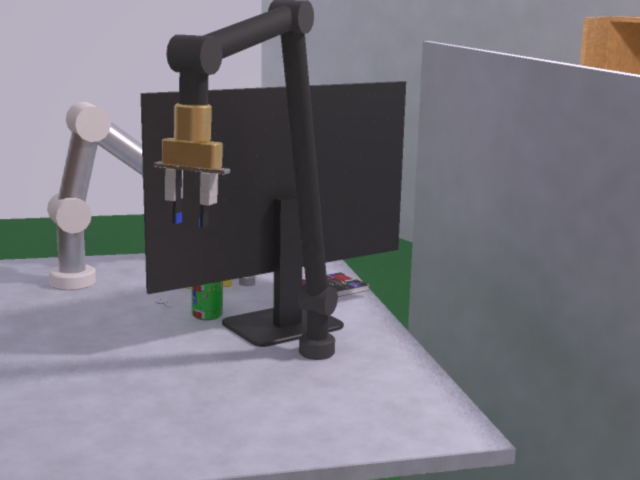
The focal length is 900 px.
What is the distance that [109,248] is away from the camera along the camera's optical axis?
578.2 cm

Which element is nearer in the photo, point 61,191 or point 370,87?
point 370,87

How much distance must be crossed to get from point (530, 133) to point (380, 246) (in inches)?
16.04

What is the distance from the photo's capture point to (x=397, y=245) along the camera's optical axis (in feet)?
6.678

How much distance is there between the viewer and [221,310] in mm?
1940

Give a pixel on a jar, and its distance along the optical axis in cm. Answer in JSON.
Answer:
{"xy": [207, 301], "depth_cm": 191.1}

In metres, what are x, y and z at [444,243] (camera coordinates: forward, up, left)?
(2.352, -0.009, -0.324)

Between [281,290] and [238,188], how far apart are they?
0.769ft

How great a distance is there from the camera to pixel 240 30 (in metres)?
1.345

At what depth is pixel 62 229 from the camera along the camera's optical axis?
81.03 inches

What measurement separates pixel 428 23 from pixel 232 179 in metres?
4.197

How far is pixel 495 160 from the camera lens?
2.027 m

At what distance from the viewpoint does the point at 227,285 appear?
214.6cm

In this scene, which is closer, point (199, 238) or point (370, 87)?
point (199, 238)

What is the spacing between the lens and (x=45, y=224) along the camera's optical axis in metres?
6.327

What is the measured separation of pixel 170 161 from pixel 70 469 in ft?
1.554

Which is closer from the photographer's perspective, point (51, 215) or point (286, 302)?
point (286, 302)

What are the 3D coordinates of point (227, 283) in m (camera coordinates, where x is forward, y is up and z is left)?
(2.145, -0.103, 0.220)
